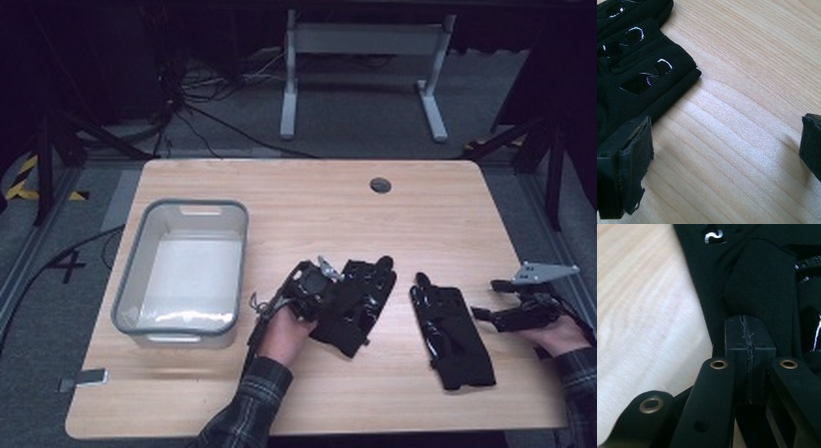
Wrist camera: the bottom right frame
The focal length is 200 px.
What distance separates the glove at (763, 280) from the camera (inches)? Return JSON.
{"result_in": 4.7}
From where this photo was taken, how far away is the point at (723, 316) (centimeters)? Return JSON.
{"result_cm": 10.9}
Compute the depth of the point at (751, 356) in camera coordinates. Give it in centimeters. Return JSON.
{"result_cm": 8.2}
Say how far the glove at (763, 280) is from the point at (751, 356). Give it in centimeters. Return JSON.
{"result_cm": 5.7}
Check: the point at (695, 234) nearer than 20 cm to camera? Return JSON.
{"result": true}
